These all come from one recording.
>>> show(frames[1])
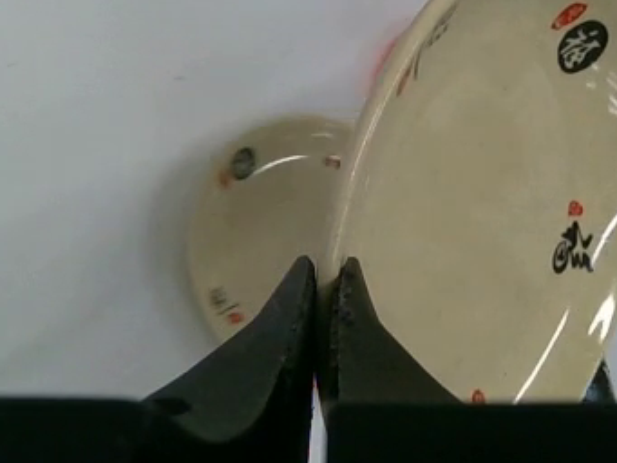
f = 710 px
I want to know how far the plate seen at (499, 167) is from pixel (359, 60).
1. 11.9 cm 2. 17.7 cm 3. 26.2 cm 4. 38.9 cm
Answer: 3
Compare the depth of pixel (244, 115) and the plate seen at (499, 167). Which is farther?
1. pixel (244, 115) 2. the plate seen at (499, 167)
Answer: 1
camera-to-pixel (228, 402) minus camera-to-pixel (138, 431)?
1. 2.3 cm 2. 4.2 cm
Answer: 2
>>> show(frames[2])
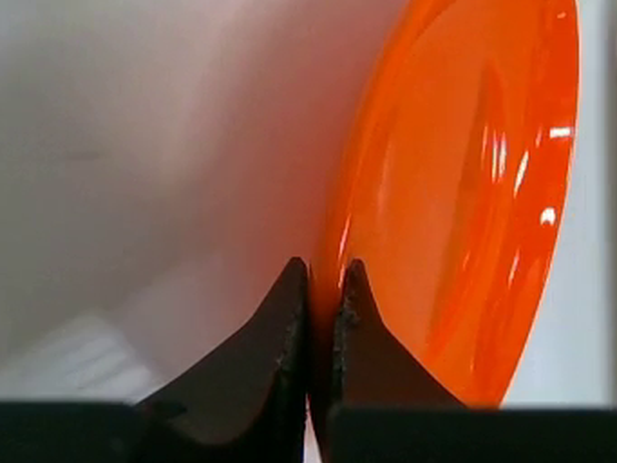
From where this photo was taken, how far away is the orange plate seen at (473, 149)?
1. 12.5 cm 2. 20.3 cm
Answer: 2
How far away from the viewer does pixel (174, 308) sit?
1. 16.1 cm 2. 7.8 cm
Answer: 1
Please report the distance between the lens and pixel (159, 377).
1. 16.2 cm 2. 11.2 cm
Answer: 1
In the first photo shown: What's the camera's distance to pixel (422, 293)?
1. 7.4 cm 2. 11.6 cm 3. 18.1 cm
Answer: 3
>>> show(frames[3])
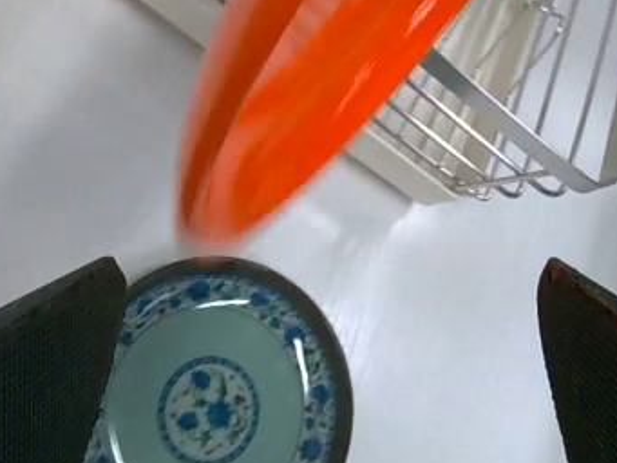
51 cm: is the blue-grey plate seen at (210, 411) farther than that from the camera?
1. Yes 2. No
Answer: 2
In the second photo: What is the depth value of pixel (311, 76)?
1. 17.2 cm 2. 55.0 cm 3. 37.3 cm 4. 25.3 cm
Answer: 1
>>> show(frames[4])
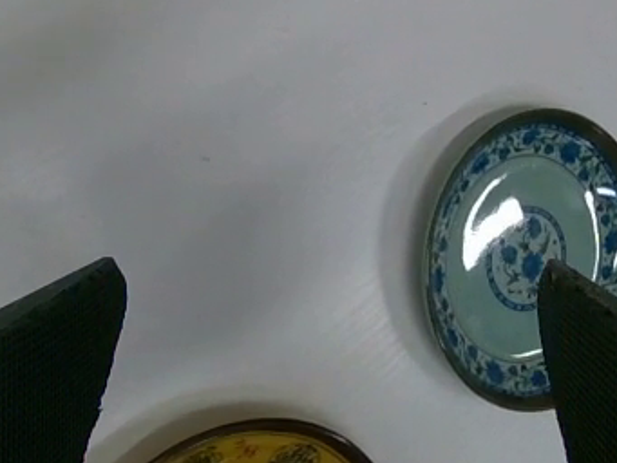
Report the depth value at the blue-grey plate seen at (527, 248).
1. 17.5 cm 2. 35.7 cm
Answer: 2
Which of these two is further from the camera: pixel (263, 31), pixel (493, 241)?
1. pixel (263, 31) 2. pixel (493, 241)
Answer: 2
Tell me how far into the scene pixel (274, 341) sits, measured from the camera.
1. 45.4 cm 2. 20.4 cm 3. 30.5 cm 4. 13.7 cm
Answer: 3
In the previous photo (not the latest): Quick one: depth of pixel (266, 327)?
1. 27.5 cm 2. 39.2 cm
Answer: 2
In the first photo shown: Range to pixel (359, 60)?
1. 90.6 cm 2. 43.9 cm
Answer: 2
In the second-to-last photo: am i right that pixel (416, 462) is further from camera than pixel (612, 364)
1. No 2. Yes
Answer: 2
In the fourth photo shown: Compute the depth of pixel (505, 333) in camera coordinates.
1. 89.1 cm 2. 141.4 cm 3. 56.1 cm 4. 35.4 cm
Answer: 4
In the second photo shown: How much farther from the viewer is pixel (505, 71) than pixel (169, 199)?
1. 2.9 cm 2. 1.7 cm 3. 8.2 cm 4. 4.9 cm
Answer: 4
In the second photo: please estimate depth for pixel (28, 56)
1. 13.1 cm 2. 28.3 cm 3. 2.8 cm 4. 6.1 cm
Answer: 1
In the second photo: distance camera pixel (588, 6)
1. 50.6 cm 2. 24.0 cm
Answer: 2
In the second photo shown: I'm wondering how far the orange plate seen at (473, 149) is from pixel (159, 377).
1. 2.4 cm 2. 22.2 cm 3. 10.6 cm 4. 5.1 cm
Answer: 3
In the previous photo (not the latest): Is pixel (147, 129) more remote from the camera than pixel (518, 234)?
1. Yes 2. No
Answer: 2
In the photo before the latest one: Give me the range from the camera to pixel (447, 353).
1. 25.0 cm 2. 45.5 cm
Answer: 2
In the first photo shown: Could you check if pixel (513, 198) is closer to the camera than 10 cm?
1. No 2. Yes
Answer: 1
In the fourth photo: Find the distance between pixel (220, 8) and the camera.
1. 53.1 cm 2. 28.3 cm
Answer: 2
